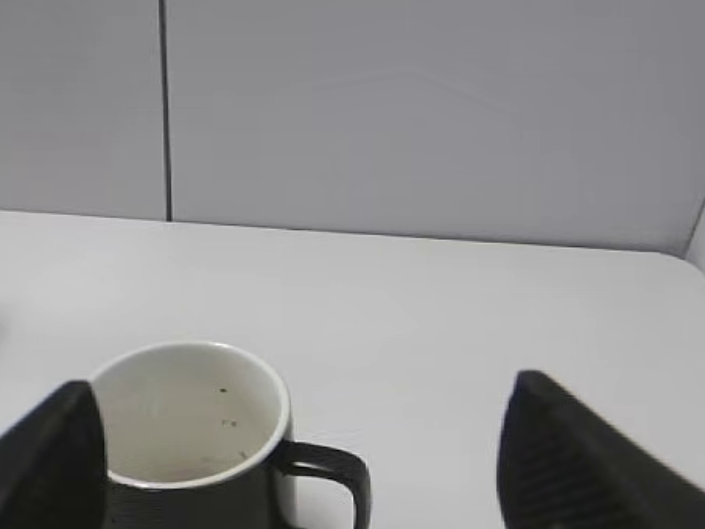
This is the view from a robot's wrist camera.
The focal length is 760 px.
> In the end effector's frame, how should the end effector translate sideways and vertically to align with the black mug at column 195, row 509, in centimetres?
3.5 centimetres left, 9.8 centimetres down
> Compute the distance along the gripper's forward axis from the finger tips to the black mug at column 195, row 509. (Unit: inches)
~3.8 inches
